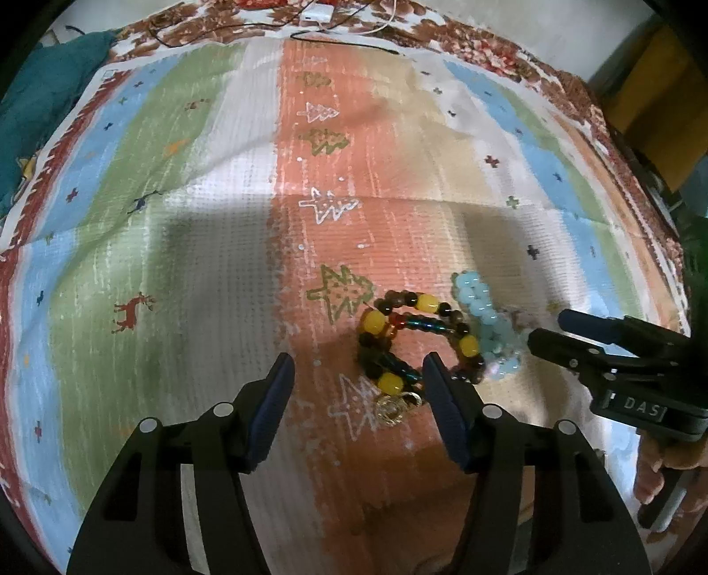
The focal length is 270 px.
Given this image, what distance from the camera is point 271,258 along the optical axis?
6.57 inches

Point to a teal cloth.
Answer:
(48, 102)

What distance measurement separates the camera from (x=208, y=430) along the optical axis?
0.208ft

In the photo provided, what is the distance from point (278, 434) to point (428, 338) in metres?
0.109

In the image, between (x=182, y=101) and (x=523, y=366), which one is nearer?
(x=523, y=366)

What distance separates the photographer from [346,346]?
0.159 meters

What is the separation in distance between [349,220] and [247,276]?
8.1cm

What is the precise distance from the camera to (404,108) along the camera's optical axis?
0.892ft

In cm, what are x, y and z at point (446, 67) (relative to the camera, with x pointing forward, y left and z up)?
(37.5, -17.1, 43.7)

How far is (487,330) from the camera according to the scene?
0.182 metres

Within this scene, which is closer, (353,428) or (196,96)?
(353,428)

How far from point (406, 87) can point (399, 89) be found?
0.018m

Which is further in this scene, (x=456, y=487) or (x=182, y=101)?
(x=182, y=101)

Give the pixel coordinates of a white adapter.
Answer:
[317,13]

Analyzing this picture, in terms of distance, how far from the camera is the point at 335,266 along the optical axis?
175mm

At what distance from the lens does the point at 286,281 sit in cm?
16.4

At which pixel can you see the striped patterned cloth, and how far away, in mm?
(221, 220), 167 mm

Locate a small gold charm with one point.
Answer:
(393,406)

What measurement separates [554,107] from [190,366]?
3.272 feet

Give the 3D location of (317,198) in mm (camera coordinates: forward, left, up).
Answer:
(191, 31, 69)

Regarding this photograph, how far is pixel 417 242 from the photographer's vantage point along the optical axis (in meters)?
0.197

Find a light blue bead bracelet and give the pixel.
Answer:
(482, 319)
